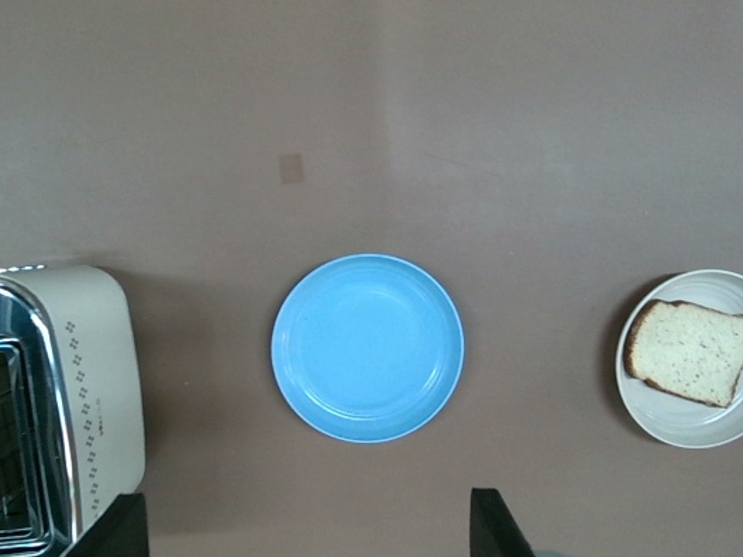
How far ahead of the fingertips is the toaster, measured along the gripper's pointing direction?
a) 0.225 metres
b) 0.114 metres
a)
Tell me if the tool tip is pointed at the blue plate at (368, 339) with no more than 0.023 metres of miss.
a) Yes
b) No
b)
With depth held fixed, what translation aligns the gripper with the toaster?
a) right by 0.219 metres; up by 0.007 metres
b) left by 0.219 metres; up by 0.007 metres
b)
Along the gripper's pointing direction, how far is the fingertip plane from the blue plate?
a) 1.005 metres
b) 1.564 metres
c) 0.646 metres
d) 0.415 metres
d)
